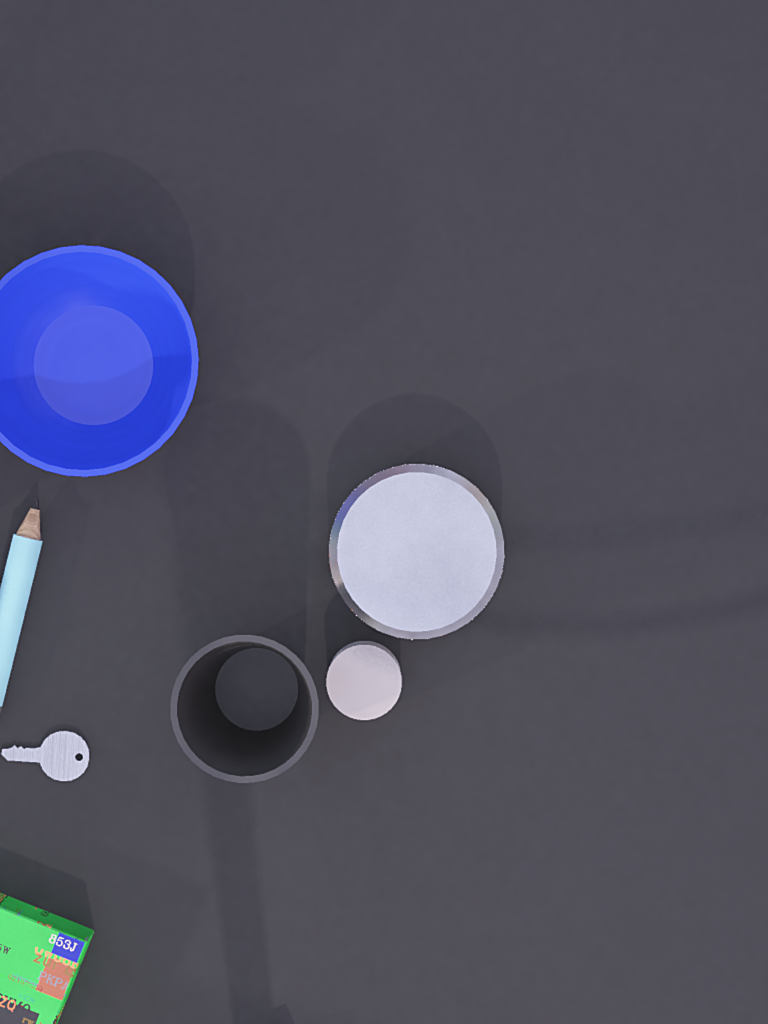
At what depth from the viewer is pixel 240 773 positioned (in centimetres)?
99.8

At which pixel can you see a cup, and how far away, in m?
[244, 708], 1.087 m

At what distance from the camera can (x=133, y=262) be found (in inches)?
41.17

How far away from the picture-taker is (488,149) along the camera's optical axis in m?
1.087

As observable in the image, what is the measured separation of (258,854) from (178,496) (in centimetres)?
18.3

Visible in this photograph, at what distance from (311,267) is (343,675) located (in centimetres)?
20.3

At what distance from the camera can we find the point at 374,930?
1.092 m

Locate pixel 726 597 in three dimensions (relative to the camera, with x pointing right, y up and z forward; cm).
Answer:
(17.1, -4.3, 109.0)

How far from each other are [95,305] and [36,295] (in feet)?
0.099

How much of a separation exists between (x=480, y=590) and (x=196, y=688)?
144 mm

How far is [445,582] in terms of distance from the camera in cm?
105.5

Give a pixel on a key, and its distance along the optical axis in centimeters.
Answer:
(55, 755), 108.8 centimeters

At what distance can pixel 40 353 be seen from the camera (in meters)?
1.084

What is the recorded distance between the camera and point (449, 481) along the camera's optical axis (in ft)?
3.459

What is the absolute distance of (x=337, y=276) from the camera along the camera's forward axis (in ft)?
3.570

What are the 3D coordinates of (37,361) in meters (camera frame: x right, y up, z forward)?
(-0.172, 0.075, 1.084)
